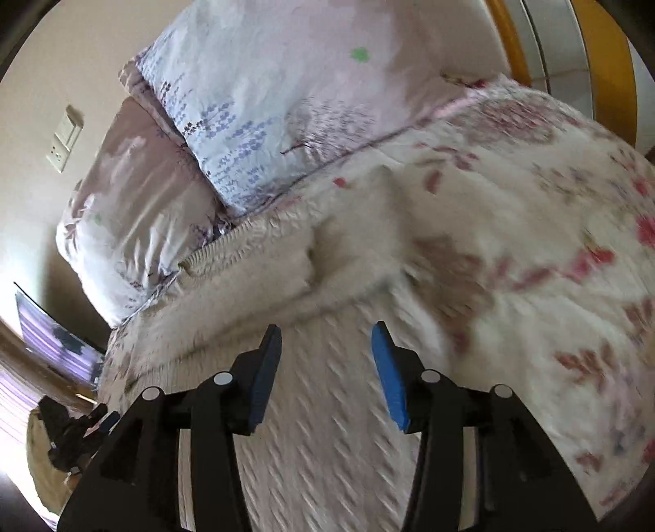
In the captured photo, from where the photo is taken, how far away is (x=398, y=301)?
17.0 centimetres

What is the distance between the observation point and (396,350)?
0.309ft

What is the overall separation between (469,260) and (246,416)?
171mm

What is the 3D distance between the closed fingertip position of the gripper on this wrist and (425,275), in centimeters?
8.4

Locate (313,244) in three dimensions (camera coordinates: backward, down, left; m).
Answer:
(-0.264, -0.023, 0.014)

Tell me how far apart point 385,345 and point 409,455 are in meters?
0.079

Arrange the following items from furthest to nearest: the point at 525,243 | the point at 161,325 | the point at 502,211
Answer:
the point at 161,325
the point at 502,211
the point at 525,243

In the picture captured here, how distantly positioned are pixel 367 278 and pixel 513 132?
262mm

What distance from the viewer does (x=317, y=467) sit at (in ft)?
0.417

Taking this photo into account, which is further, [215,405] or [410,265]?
[410,265]

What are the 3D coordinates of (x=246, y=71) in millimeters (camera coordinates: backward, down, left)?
(-248, -259, 107)

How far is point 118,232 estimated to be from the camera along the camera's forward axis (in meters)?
0.343

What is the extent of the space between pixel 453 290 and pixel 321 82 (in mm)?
289

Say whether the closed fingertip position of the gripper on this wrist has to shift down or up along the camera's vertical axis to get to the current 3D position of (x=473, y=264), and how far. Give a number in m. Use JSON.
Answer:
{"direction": "up", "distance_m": 0.038}

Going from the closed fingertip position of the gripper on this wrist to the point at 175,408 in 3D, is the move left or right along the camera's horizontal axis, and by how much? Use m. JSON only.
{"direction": "left", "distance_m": 0.051}

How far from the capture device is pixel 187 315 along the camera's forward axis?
1.068ft

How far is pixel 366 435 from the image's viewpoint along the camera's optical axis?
0.419 ft

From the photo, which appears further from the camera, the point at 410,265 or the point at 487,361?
the point at 410,265

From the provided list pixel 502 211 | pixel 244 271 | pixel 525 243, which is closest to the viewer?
pixel 525 243

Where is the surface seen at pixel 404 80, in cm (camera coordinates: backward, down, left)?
(-26.1, -25.2, -10.5)

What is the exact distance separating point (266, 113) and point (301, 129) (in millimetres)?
55

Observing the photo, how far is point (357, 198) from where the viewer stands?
0.261 metres

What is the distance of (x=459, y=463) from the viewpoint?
40mm

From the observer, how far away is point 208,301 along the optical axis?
314 mm

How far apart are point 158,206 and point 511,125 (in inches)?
21.71

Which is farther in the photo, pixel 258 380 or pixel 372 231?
pixel 372 231

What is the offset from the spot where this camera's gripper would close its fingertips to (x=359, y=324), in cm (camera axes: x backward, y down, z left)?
(-4.9, 0.6, -2.3)
